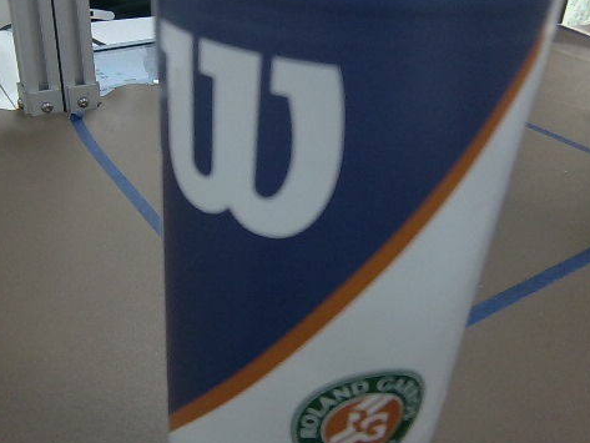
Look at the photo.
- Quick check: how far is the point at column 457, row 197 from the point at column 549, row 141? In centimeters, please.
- 51.6 centimeters
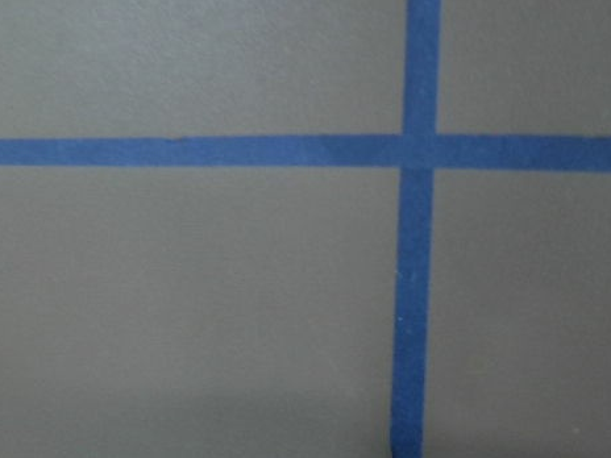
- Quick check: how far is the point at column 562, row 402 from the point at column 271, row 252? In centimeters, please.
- 9.2 centimeters
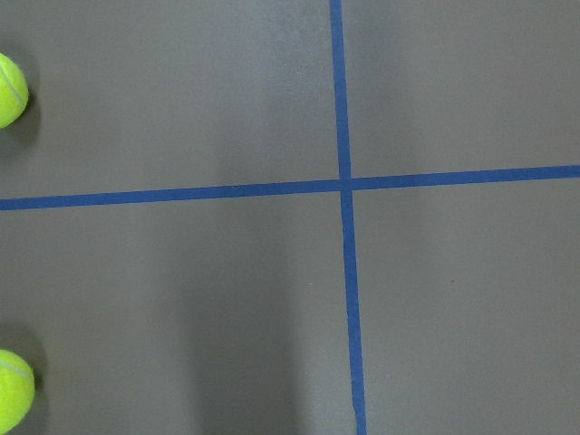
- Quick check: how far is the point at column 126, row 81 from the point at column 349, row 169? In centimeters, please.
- 21.2 centimeters
